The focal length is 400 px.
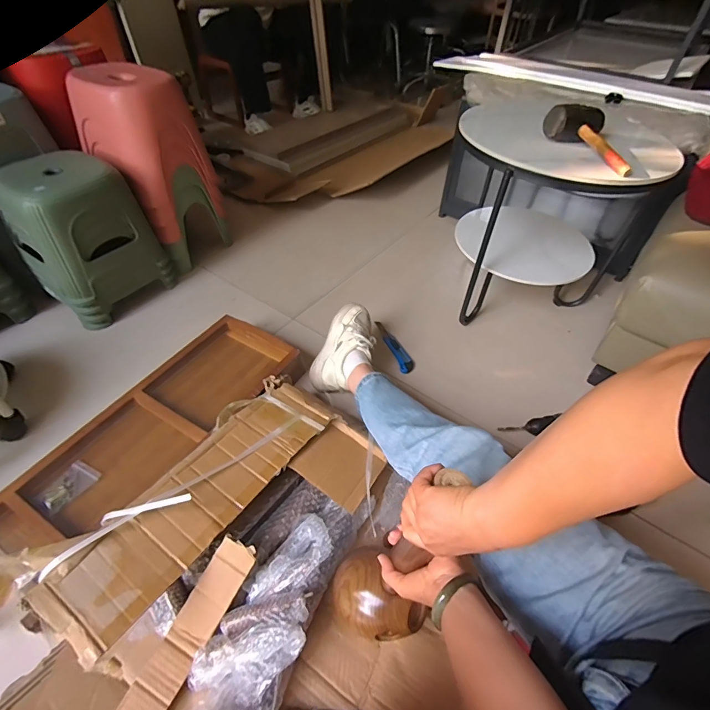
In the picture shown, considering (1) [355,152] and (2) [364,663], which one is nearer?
(2) [364,663]

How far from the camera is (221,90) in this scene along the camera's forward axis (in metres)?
2.298

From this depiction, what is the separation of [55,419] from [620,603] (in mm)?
1115

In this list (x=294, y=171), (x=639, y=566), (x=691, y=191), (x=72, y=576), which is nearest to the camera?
(x=639, y=566)

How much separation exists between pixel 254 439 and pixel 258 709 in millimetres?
388

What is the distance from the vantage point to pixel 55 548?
586mm

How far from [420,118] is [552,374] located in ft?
6.783

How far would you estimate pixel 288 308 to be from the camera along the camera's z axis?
47.93 inches

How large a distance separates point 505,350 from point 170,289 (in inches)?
40.70

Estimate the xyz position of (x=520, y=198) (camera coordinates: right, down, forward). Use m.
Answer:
(0.638, -0.602, 1.526)

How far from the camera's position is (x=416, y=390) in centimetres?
102.2

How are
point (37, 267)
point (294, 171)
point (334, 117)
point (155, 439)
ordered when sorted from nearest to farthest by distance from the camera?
point (155, 439), point (37, 267), point (294, 171), point (334, 117)

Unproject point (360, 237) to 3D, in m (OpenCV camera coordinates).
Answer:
(0.020, -0.449, 1.519)

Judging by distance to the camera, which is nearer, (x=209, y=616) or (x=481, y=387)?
(x=209, y=616)

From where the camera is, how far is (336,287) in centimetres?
131.8

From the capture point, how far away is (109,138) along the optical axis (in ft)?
3.465

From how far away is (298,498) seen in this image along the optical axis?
0.727 meters

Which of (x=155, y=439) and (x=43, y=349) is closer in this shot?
(x=155, y=439)

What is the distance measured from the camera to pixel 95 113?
103.0cm

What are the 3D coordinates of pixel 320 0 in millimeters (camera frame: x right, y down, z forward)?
(-164, -1675, 1876)

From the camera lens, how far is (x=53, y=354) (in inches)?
41.39

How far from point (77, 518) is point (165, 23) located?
2.494m

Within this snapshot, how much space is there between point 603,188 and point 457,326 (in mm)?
508
